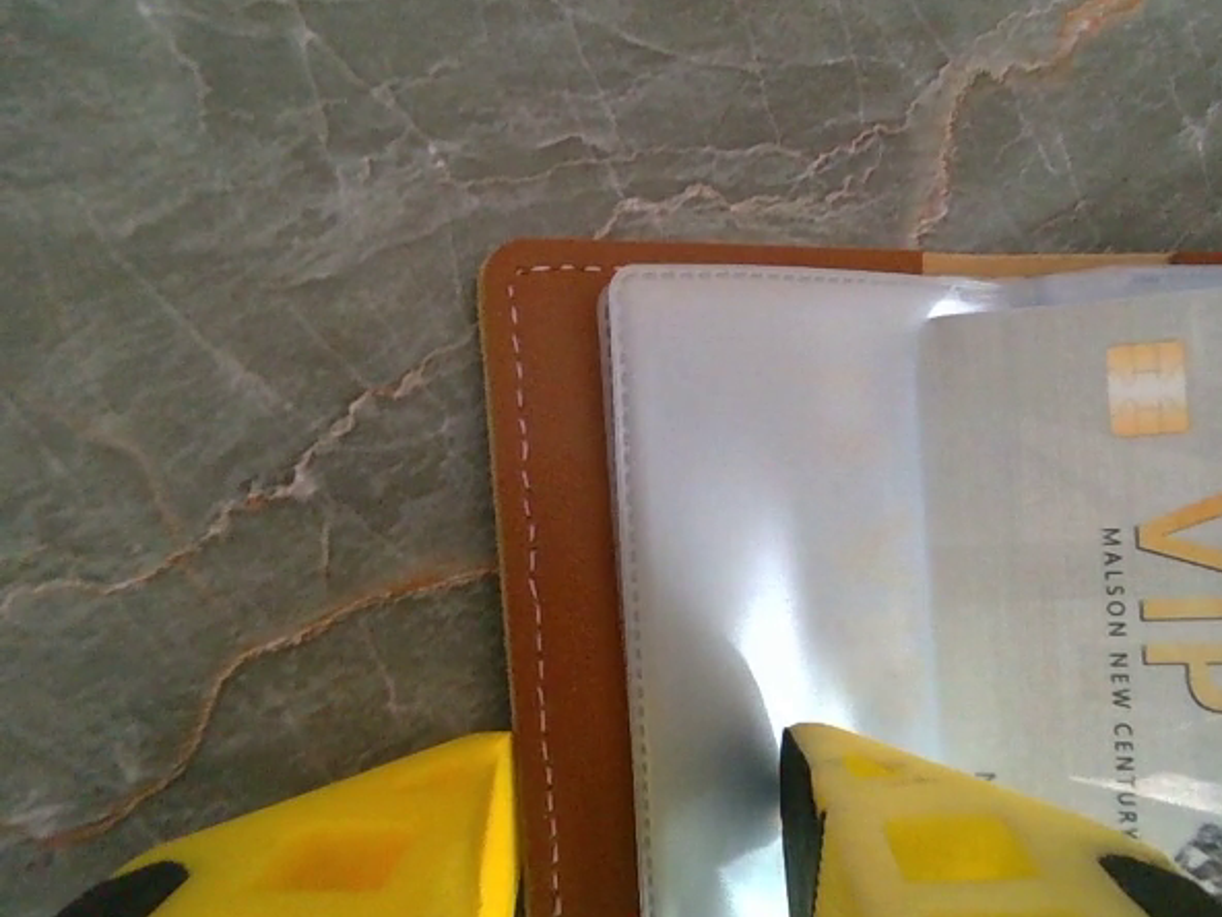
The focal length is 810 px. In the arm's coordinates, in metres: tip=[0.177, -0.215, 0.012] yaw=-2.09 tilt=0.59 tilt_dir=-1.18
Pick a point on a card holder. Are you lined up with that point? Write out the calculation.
Card holder: at (554, 591)
Going straight down, the gripper lands at: (660, 769)
Error right in the picture ≈ -0.012 m
Error up in the picture ≈ 0.021 m
Picture right, in the arm's axes = (cos(yaw), sin(yaw)) = (cos(-2.09), sin(-2.09)) = (-0.496, -0.868)
Picture up, in the arm's axes = (-sin(yaw), cos(yaw)) = (0.868, -0.496)
Move = error right * picture right + error up * picture up = -0.012 * (-0.496, -0.868) + 0.021 * (0.868, -0.496) = (0.024, 0.000) m
Target = tip + move = (0.177, -0.215) + (0.024, 0.000) = (0.201, -0.215) m
Length of the move = sqrt(0.024^2 + 0.000^2) = 0.024 m
Lined up (within 0.02 m)? 0.024 >= 0.02, so no
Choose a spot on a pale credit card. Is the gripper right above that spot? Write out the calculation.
Pale credit card: at (1156, 591)
Going straight down, the gripper lands at: (660, 769)
Error right in the picture ≈ 0.058 m
Error up in the picture ≈ 0.018 m
Picture right, in the arm's axes = (cos(yaw), sin(yaw)) = (cos(-2.09), sin(-2.09)) = (-0.496, -0.868)
Picture up, in the arm's axes = (-sin(yaw), cos(yaw)) = (0.868, -0.496)
Move = error right * picture right + error up * picture up = 0.058 * (-0.496, -0.868) + 0.018 * (0.868, -0.496) = (-0.013, -0.059) m
Target = tip + move = (0.177, -0.215) + (-0.013, -0.059) = (0.164, -0.274) m
Length of the move = sqrt((-0.013)^2 + (-0.059)^2) = 0.060 m
Lined up (within 0.02 m)? 0.060 >= 0.02, so no
